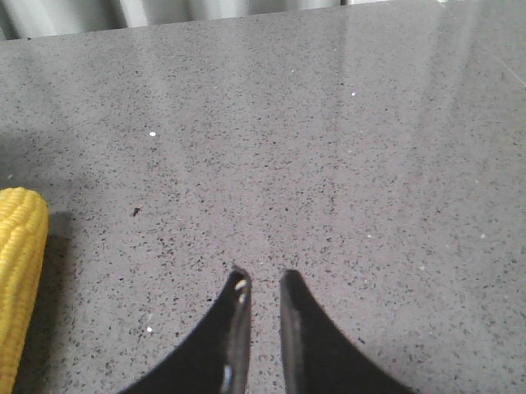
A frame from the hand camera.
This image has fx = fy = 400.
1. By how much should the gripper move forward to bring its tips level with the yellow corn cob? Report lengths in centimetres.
12.8 centimeters
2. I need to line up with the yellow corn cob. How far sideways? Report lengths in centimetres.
left 14.5 centimeters
